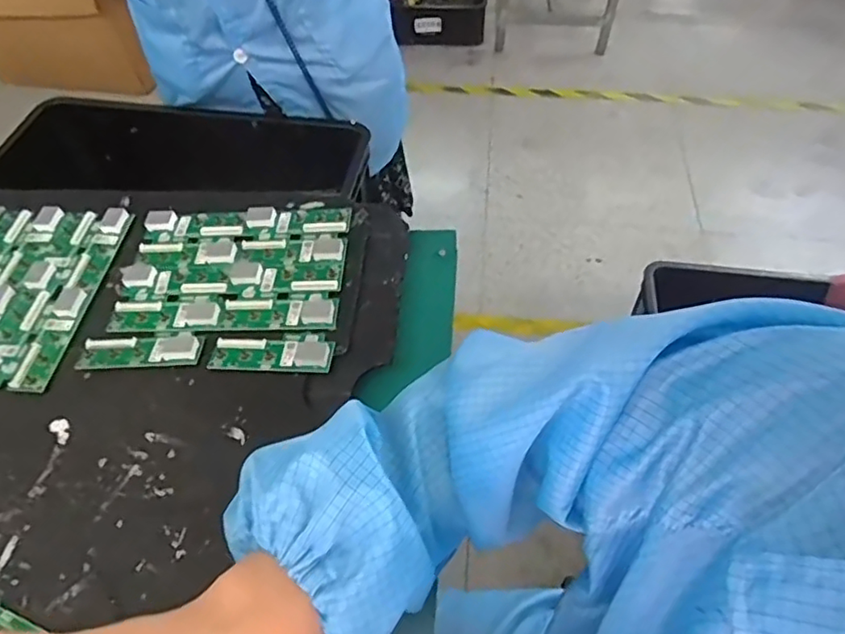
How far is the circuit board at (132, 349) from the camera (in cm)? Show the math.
Edge pixels: (80, 355), (203, 347)
Physical size ≈ 10.2 cm
Size in pixels = √((203 − 80)² + (355 − 347)²) = 123 px
Focal length ≈ 590 px
Depth = focal length × physical size / size in pixels = 590 × 10.2 / 123 = 48.9 cm
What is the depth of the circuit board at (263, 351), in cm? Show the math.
Edge pixels: (212, 351), (333, 355)
Physical size ≈ 10.0 cm
Size in pixels = √((333 − 212)² + (355 − 351)²) = 121 px
Depth = focal length × physical size / size in pixels = 590 × 10.0 / 121 = 48.8 cm
